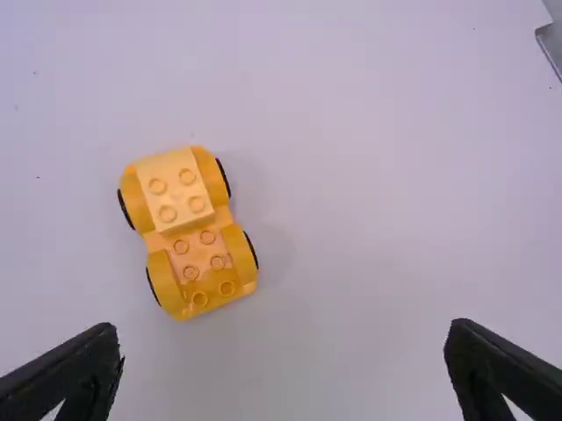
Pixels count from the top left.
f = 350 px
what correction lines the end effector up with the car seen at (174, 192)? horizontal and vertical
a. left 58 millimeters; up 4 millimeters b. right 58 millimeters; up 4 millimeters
a
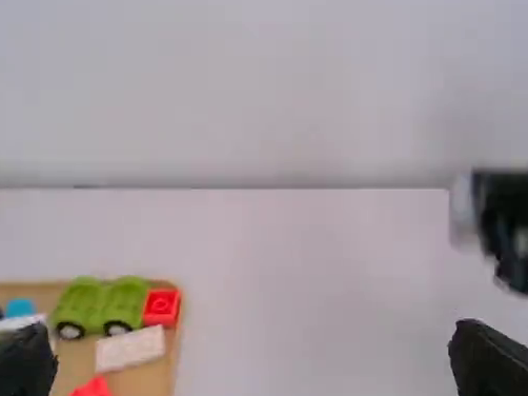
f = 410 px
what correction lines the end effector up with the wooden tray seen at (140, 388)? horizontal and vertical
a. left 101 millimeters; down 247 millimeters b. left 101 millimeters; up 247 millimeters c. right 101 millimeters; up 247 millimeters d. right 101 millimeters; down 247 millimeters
a
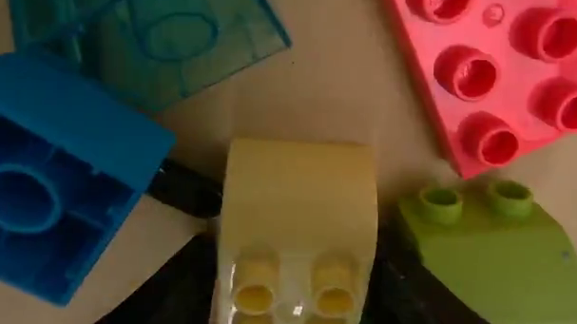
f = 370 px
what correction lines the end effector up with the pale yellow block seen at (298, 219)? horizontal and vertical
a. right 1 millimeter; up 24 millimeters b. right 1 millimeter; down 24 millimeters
a
